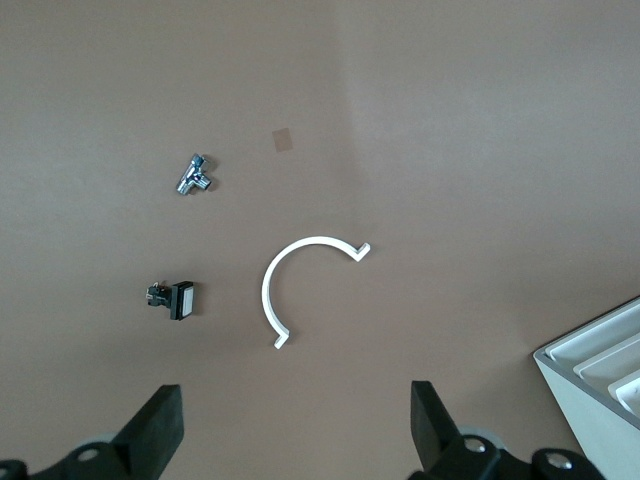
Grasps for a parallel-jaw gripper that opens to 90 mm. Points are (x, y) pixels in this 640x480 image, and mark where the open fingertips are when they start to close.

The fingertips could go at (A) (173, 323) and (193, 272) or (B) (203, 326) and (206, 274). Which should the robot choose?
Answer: A

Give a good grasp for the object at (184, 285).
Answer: [[172, 323], [174, 271]]

